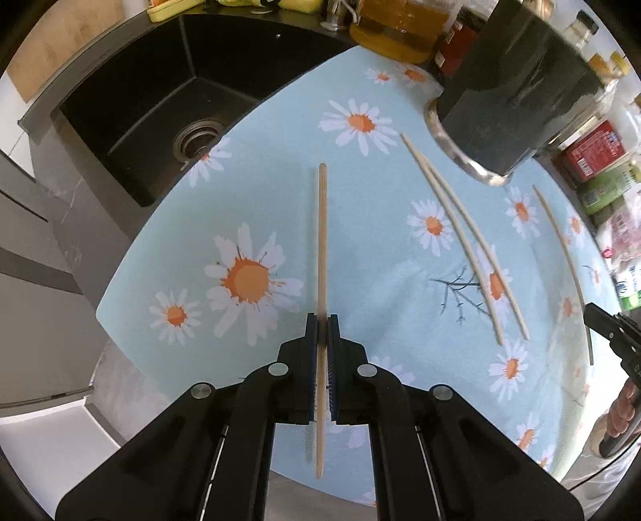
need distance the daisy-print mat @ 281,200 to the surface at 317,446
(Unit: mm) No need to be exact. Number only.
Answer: 161
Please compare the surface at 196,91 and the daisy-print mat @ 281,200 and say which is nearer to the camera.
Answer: daisy-print mat @ 281,200
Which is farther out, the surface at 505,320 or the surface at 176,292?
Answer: surface at 505,320
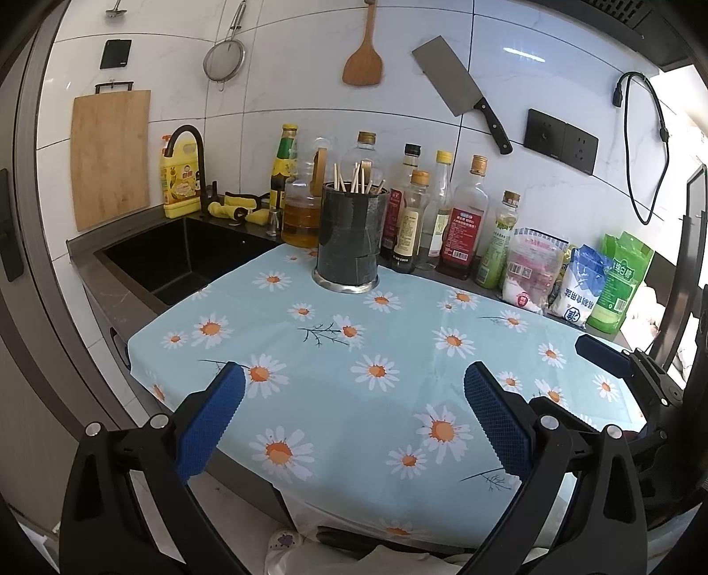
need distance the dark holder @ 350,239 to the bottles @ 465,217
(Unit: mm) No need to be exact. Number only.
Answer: 247
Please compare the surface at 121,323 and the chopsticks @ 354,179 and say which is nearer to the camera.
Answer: surface at 121,323
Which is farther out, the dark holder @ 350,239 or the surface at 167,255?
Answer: surface at 167,255
